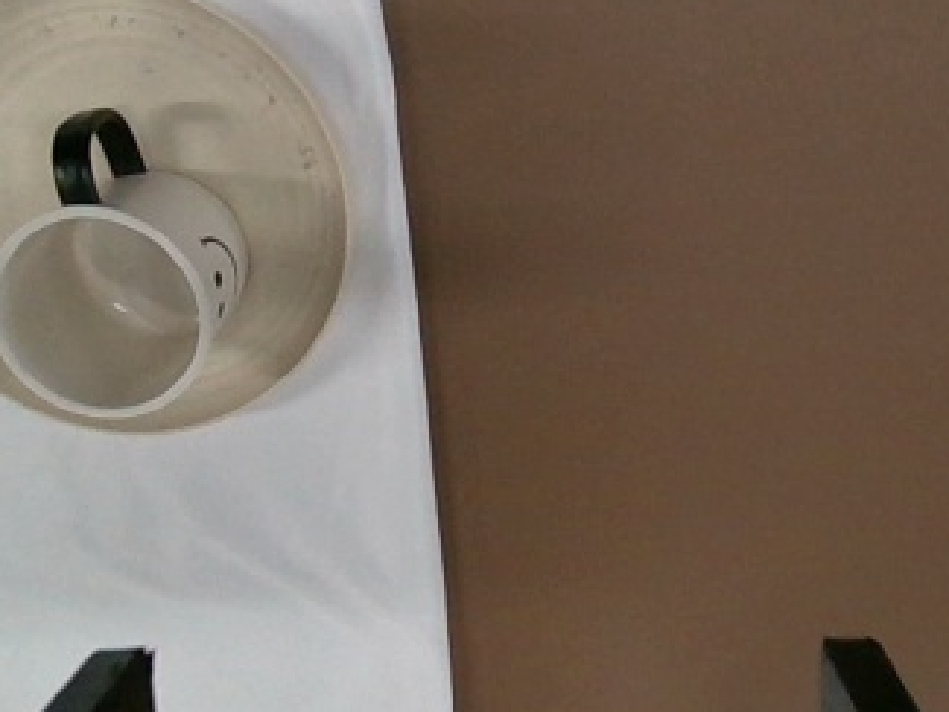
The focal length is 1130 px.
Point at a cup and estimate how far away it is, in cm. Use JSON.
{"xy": [112, 290], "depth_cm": 56.4}
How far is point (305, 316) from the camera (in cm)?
56.2
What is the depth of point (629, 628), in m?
0.637
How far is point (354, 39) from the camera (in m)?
0.531
